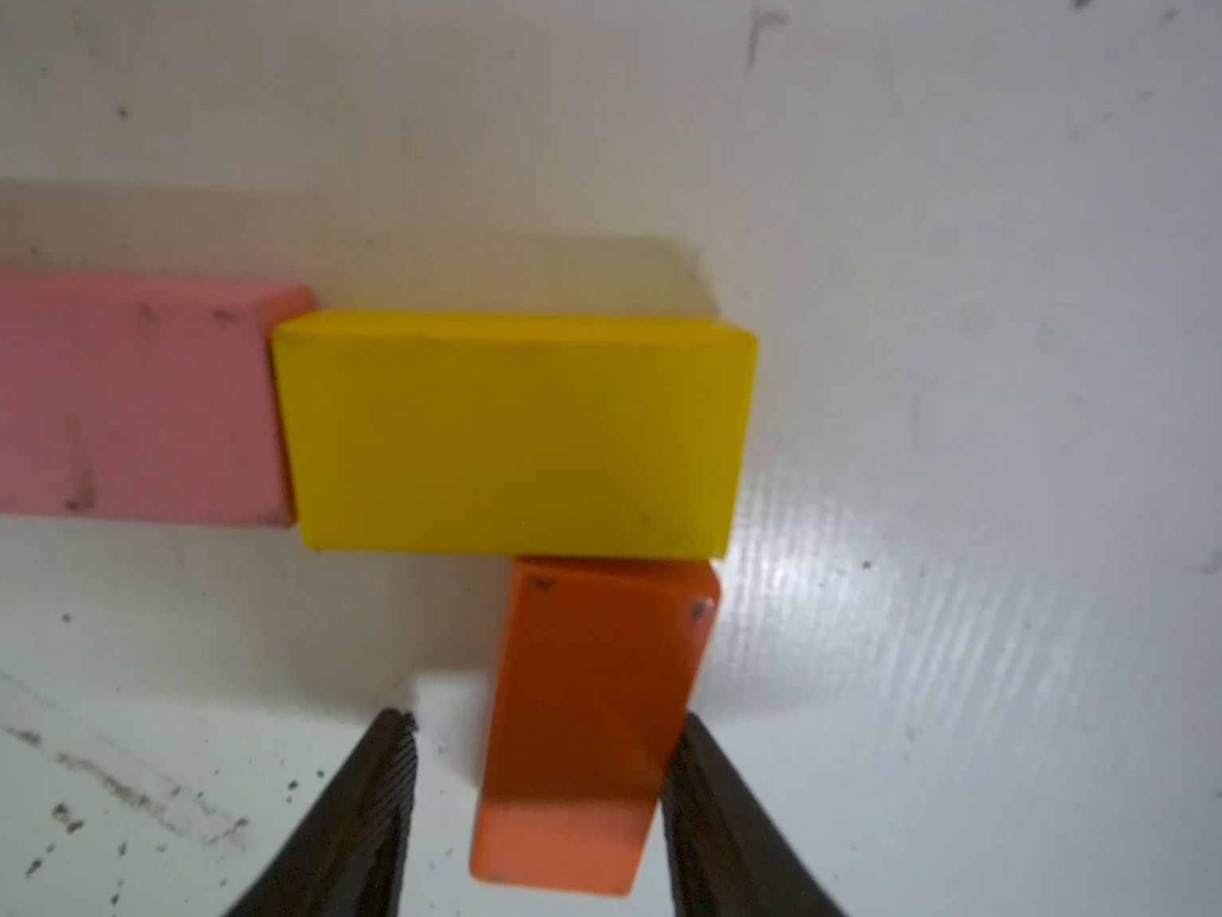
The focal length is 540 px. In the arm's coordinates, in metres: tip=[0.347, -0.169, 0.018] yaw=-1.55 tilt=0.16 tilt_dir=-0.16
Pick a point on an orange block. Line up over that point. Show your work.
Orange block: at (588, 707)
Spot straight below the gripper: (540, 737)
Gap right in the image: about 0.007 m
Gap up in the image: about 0.017 m
Image right, in the arm's axes = (cos(yaw), sin(yaw)) = (cos(-1.55), sin(-1.55)) = (0.021, -1.000)
Image up, in the arm's axes = (-sin(yaw), cos(yaw)) = (1.000, 0.021)
Move = gap right * image right + gap up * image up = 0.007 * (0.021, -1.000) + 0.017 * (1.000, 0.021) = (0.017, -0.007) m
New position = tip + move = (0.347, -0.169) + (0.017, -0.007) = (0.364, -0.176) m
Length of the move = sqrt(0.017^2 + (-0.007)^2) = 0.018 m
Already lined up (within 0.02 m)? 0.018 < 0.02, so yes
